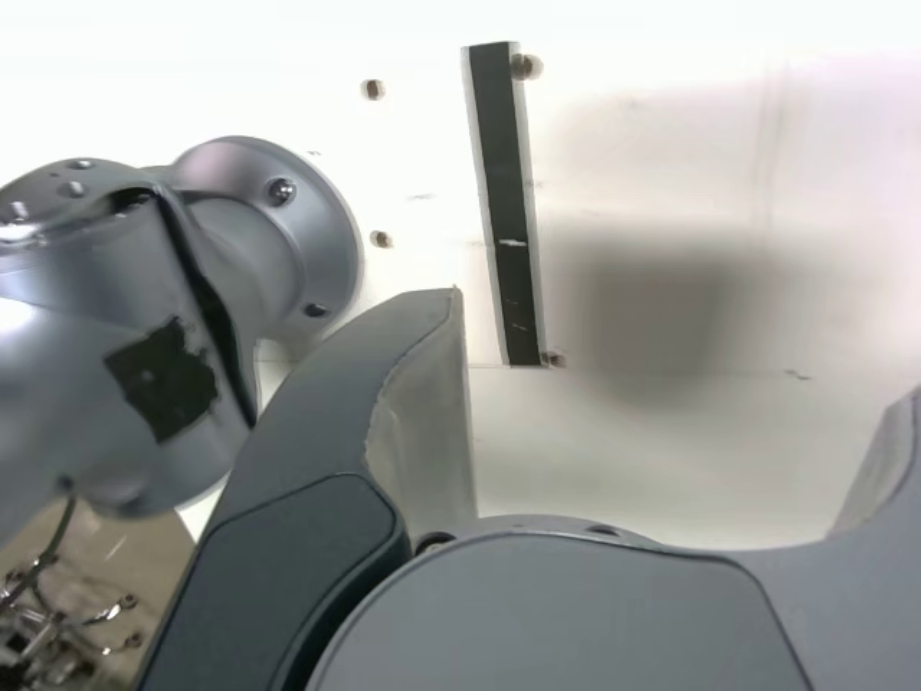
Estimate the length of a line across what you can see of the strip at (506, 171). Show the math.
Physical span ≈ 14.8 cm
Endpoints: (494, 42), (525, 366)
Span in the image = √((525 − 494)² + (366 − 42)²) = 325 px
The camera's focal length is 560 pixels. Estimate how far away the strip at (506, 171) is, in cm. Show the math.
Distance = focal length × physical span ÷ span in the image = 560 × 14.8 ÷ 325 = 25.5 cm
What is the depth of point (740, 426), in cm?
28.0
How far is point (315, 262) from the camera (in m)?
0.264
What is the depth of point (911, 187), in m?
0.206
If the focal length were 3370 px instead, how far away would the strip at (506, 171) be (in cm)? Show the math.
Distance = focal length × physical span ÷ span in the image = 3370 × 14.8 ÷ 325 = 153.5 cm
